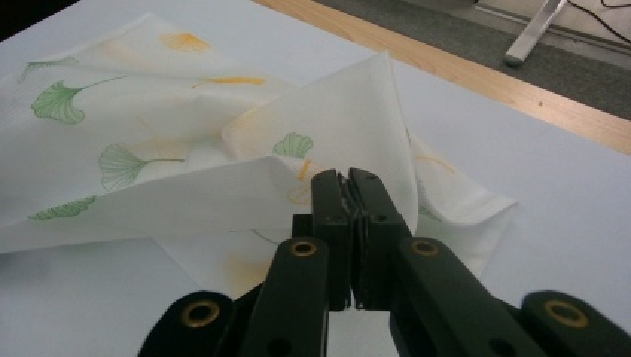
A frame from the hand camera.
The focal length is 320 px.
Going by depth from the camera, is the spot at (292, 194) the nearer one relative to the spot at (414, 320)? (Y/N)
N
Going by depth from the camera, is the spot at (332, 176) the nearer one relative to the spot at (415, 208)? (Y/N)
Y
Going by depth from the camera, is the spot at (473, 194) the nearer one relative to the spot at (551, 97)? (Y/N)
Y
How far is the spot at (58, 304) from where the picture was taken (centimetres)?
20.0
